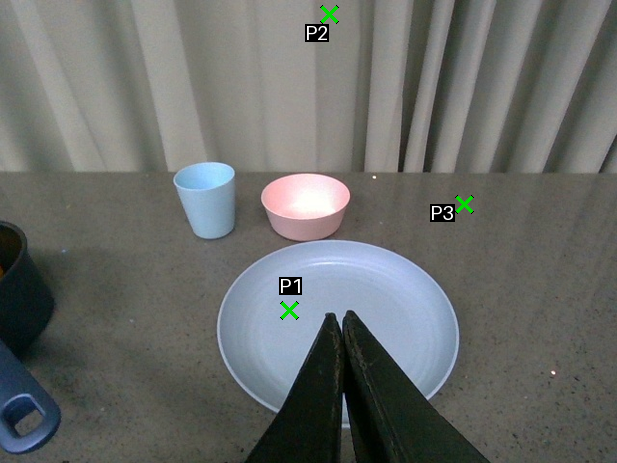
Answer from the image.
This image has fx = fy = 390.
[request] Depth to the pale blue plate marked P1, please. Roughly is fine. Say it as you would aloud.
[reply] Forty centimetres.
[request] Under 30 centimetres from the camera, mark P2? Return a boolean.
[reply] False
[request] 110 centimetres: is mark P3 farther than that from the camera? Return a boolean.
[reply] False
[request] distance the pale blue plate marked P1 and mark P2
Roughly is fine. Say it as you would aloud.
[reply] Forty-one centimetres.
